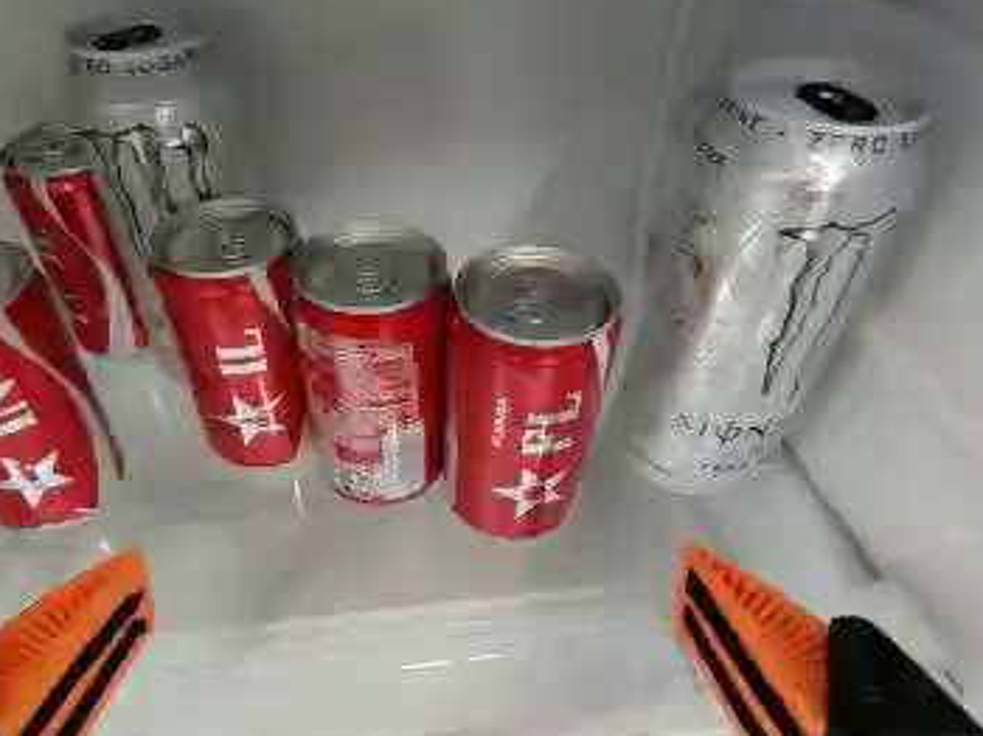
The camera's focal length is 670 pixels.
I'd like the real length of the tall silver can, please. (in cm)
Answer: 15.3 centimetres
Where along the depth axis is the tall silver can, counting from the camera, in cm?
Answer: 20.8 centimetres
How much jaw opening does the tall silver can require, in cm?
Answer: 5.9 centimetres
